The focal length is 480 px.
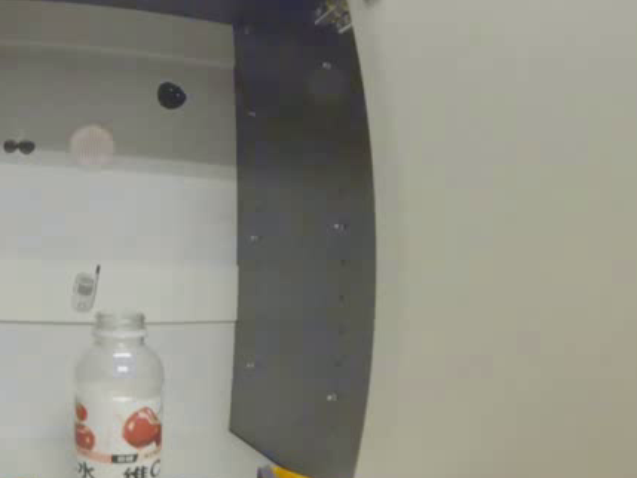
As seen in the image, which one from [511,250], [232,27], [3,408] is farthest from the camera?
[232,27]

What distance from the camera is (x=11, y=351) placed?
0.482 meters

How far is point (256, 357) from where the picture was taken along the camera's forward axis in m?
0.584

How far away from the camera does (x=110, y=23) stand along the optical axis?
22.88 inches

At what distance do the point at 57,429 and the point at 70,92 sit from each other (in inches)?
20.66

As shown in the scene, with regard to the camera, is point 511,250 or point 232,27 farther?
point 232,27

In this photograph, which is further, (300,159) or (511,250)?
(300,159)

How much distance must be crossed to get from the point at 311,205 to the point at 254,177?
143 millimetres

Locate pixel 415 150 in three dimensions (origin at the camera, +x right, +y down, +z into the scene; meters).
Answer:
(0.080, -0.076, 0.369)

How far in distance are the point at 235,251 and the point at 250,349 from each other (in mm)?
164

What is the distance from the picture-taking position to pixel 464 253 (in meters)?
0.325

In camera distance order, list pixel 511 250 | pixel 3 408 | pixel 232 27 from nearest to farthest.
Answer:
pixel 511 250
pixel 3 408
pixel 232 27

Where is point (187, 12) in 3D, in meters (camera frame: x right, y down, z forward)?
(-0.168, -0.385, 0.619)

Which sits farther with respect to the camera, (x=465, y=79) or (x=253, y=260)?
(x=253, y=260)

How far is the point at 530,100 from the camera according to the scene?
0.279 meters

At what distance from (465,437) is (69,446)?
1.536ft

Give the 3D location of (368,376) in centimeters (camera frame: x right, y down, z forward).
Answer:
(5.1, 13.4, 40.6)

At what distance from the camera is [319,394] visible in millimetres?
465

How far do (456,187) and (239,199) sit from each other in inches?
14.96

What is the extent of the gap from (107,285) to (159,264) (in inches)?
3.07

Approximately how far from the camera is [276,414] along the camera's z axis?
1.727 feet

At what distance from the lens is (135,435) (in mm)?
311

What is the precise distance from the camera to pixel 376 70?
0.403 m
